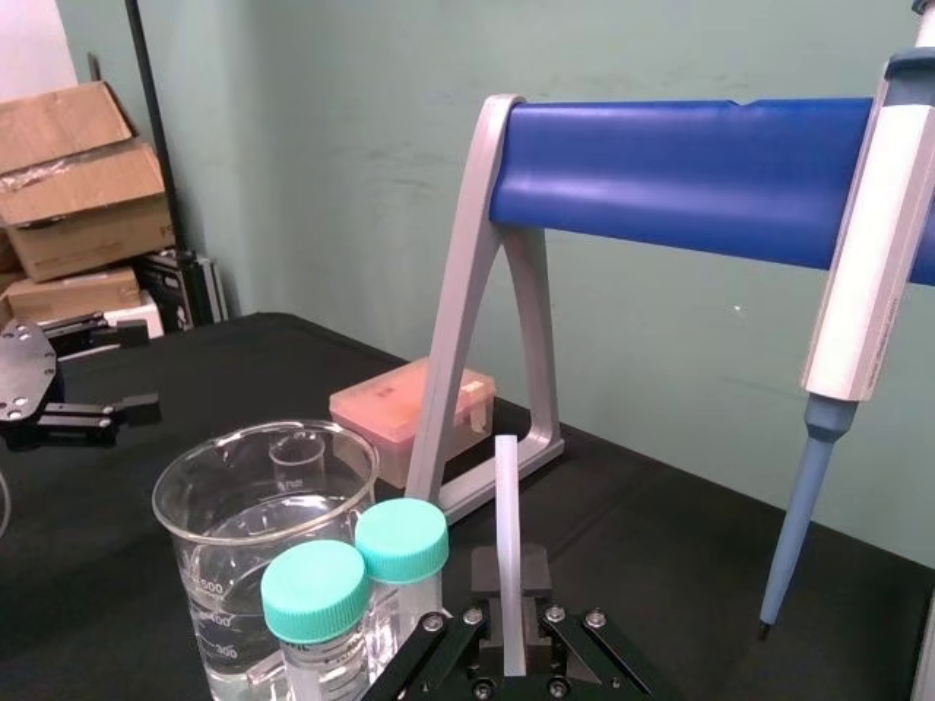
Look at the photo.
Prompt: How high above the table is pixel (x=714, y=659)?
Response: 0.0 cm

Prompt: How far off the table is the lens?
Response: 26.4 cm

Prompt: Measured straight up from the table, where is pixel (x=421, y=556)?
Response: 12.2 cm

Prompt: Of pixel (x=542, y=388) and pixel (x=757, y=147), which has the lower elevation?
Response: Pixel (x=542, y=388)

